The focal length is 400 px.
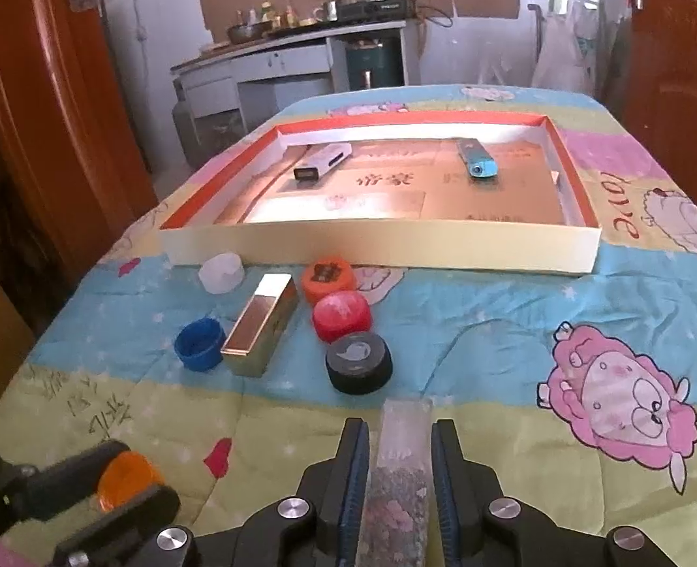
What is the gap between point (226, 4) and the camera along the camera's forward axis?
76.29 inches

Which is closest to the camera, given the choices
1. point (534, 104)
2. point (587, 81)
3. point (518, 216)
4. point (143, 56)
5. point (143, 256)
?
point (518, 216)

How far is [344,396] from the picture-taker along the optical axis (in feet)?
0.576

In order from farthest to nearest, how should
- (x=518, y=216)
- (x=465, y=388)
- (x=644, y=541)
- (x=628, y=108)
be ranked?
(x=628, y=108), (x=518, y=216), (x=465, y=388), (x=644, y=541)

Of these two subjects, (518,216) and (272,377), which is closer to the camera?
(272,377)

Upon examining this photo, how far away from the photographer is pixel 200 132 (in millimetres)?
2031

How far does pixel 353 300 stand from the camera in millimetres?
207

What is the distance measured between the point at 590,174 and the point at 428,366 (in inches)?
10.28

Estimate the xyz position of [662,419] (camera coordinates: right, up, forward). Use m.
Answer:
(0.135, -0.057, 0.128)

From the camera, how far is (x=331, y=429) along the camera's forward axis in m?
0.163

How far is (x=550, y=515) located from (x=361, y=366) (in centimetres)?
10.0

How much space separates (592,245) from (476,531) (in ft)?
0.593

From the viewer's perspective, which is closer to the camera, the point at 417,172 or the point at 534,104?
the point at 417,172

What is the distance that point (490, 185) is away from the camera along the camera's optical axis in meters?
0.301

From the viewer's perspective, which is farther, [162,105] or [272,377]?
[162,105]

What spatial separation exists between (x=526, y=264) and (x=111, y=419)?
0.824ft

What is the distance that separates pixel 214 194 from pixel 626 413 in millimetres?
346

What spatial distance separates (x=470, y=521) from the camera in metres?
0.070

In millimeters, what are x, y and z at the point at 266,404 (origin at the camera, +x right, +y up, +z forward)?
(-39, -56, 181)

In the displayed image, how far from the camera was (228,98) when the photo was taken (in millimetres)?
1833

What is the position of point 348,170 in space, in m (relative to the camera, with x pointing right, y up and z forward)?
(-0.002, 0.105, 0.363)

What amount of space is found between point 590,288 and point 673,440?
99mm

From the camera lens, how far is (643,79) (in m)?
0.715
